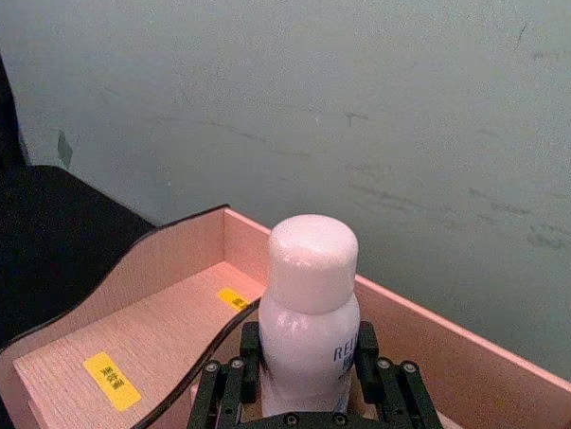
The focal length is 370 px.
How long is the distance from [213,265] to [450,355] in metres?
0.208

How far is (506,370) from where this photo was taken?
0.626ft

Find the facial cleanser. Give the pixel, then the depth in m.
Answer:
[309,313], 0.130 m

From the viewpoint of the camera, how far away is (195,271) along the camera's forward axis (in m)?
0.326

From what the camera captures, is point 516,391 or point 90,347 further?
point 90,347

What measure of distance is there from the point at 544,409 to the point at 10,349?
0.306m

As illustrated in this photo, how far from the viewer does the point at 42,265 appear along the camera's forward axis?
46.4 cm

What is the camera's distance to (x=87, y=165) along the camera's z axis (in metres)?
0.671

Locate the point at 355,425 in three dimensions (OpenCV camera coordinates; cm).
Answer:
(1.9, 5.7, 9.9)

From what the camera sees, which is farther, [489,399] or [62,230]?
[62,230]

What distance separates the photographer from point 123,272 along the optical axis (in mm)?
273

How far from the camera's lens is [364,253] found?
1.126 ft

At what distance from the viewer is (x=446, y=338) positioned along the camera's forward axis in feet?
0.689

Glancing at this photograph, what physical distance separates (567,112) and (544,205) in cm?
5.9

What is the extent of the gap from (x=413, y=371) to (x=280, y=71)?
280mm

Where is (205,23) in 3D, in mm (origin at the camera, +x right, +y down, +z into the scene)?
(-81, -193, 377)

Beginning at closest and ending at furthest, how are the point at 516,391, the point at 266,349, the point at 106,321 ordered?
the point at 266,349 → the point at 516,391 → the point at 106,321

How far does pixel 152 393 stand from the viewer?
0.719ft
